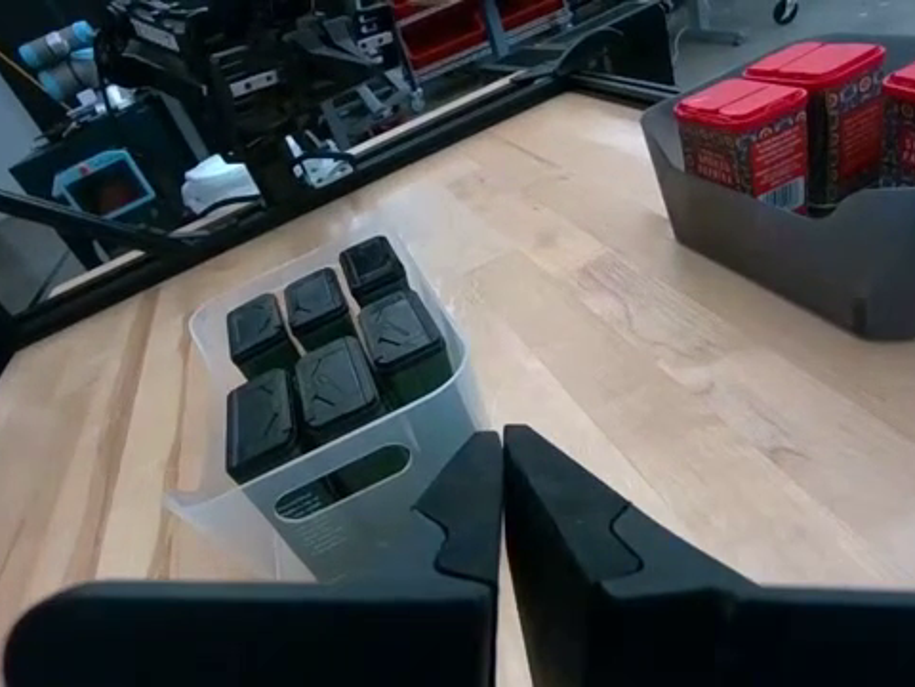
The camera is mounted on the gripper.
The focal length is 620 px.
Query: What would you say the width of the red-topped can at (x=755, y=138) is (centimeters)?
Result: about 6.9 cm
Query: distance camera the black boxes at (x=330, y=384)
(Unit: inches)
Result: about 10.1 in
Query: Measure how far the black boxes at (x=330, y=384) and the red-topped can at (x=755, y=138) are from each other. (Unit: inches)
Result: about 10.0 in
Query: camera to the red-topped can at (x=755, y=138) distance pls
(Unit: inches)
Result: about 12.7 in
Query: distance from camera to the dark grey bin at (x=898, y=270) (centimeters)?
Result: about 25.5 cm
